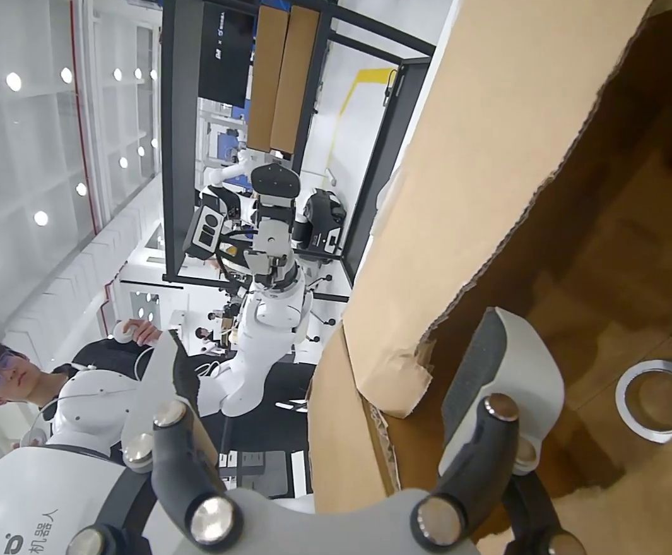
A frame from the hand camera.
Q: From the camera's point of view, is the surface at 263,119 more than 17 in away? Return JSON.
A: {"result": true}
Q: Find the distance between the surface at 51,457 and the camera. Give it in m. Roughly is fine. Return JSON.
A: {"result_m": 0.36}
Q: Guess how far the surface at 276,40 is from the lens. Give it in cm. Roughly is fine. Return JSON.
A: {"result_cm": 69}
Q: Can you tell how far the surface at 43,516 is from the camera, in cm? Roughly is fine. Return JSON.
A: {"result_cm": 29}
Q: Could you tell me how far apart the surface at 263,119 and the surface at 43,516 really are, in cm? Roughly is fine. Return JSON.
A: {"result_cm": 80}
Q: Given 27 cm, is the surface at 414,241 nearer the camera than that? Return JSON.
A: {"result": true}
